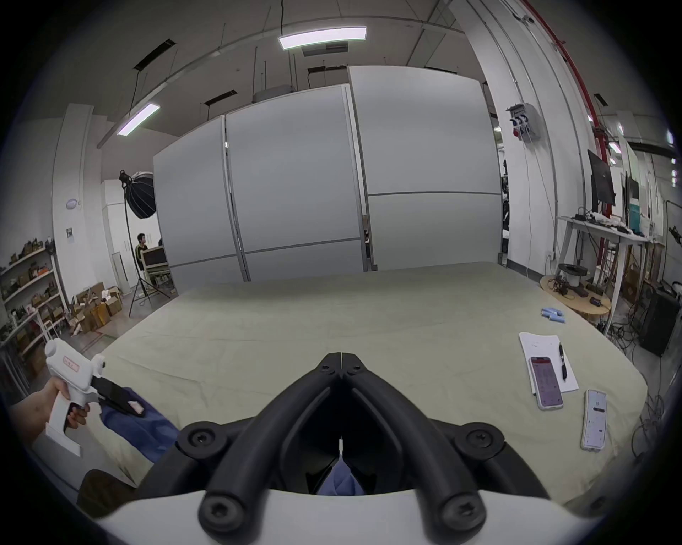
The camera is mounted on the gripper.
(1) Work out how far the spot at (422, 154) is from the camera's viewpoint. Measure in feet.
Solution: 4.0 ft
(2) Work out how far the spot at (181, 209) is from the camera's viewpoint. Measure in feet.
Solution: 4.7 ft
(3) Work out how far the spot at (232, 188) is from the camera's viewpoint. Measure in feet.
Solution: 4.5 ft
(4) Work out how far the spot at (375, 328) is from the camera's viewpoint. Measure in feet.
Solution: 2.0 ft
